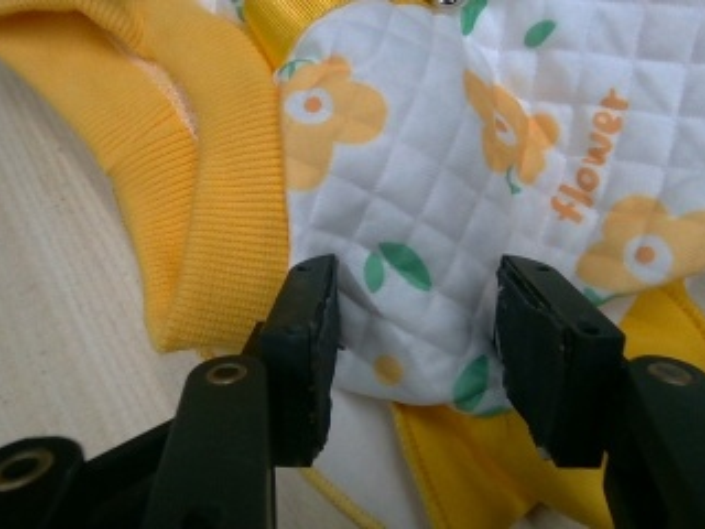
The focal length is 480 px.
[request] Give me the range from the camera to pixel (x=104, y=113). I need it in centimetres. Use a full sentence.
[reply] From where the picture was taken, pixel (x=104, y=113) is about 12.5cm away.
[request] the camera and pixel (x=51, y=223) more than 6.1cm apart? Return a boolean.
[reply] true
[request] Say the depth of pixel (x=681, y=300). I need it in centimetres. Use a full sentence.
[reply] The camera sees pixel (x=681, y=300) at a depth of 11.9cm.
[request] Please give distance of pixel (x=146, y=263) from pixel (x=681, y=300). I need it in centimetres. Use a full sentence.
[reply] Between pixel (x=146, y=263) and pixel (x=681, y=300), the distance is 12.9cm.
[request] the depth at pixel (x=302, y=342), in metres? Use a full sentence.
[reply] In this image, the depth of pixel (x=302, y=342) is roughly 0.068m.
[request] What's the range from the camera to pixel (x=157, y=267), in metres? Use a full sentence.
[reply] Pixel (x=157, y=267) has a depth from the camera of 0.101m.
